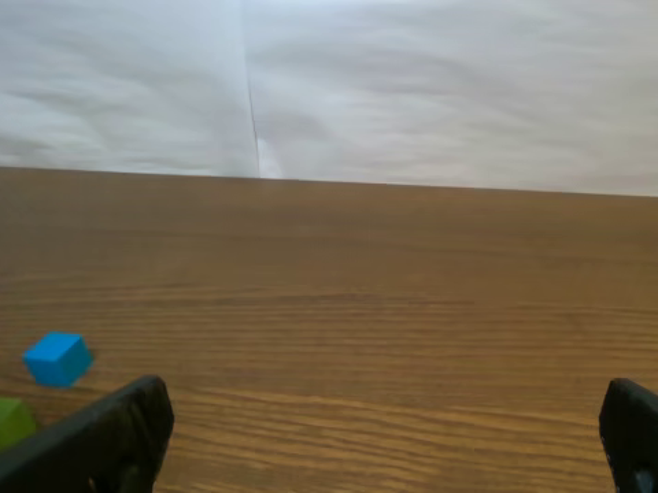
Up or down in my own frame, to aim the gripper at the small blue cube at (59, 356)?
down
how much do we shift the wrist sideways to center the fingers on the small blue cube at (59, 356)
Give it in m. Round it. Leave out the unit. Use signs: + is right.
-0.23
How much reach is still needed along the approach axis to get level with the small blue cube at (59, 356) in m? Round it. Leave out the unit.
0.16
